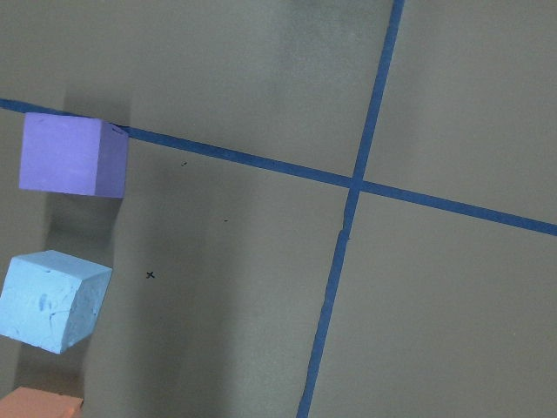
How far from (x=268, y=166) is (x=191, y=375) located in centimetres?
20.4

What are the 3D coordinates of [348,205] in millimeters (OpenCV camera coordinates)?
(64, -2, 372)

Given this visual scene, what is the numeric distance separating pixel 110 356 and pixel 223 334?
104mm

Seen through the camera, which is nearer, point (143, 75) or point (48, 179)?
point (48, 179)

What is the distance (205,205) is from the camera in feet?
1.212

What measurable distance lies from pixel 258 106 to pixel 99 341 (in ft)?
0.851

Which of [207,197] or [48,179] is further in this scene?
[207,197]

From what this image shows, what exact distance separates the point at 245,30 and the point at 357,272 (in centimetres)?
24.6

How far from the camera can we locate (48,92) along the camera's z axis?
367 mm

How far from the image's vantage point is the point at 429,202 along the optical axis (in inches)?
14.72

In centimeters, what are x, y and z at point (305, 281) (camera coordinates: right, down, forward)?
(2.4, 6.8, 37.1)

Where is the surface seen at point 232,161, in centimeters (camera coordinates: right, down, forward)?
(-4.3, -4.2, 37.0)

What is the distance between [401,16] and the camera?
374 millimetres

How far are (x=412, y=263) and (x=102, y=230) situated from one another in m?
0.286

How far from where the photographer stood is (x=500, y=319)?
37.5 cm

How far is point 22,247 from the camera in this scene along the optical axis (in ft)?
1.198

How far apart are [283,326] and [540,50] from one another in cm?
35.4

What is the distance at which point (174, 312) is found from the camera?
14.49 inches

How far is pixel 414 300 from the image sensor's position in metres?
0.373

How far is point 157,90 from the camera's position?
1.210 feet
